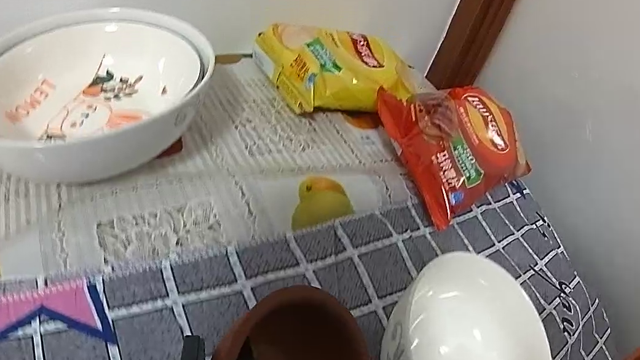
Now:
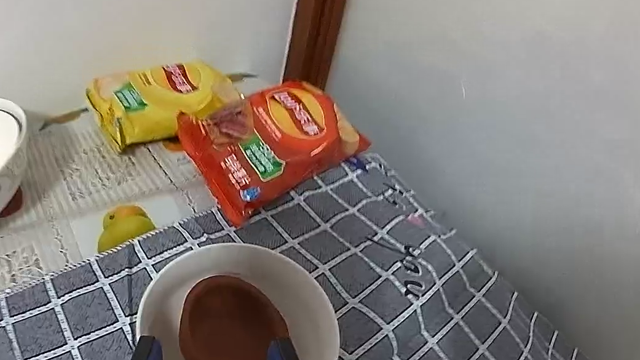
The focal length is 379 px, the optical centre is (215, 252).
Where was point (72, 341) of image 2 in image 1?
hidden
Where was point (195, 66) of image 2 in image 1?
[376, 40]
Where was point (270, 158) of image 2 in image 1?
[473, 164]
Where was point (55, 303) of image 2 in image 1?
[244, 284]
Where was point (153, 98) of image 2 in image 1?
[344, 62]
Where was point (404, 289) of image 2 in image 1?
[562, 326]
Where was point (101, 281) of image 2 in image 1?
[303, 266]
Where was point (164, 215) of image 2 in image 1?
[362, 198]
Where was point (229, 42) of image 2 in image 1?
[394, 25]
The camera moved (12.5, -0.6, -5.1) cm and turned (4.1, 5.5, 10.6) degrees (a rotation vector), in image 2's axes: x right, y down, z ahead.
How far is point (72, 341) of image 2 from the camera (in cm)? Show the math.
Match in image 1: hidden, so can't triangulate
Depth ≈ 26.1 cm
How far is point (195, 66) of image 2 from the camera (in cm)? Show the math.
Match in image 1: (376, 40)
Lens distortion: too large to triangulate
Depth ≈ 42.6 cm
